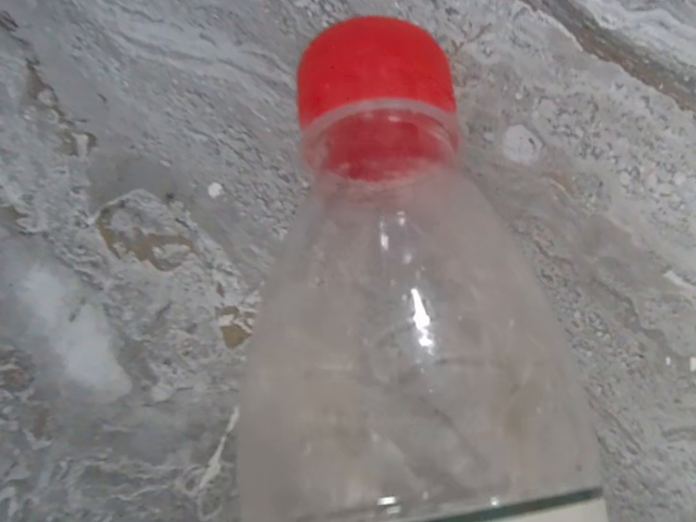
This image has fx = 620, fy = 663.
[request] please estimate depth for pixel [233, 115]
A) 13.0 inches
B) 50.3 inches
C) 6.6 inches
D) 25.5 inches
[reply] C
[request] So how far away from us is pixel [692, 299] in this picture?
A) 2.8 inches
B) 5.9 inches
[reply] B
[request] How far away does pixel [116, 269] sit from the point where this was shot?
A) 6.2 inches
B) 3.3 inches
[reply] A
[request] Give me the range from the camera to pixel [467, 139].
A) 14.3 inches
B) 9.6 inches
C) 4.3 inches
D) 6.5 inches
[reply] D
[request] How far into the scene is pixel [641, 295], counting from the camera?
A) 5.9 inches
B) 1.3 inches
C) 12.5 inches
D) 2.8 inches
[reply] A
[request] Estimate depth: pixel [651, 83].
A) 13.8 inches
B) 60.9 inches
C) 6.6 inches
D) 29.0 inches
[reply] C
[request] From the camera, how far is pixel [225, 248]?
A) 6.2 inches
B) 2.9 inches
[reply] A
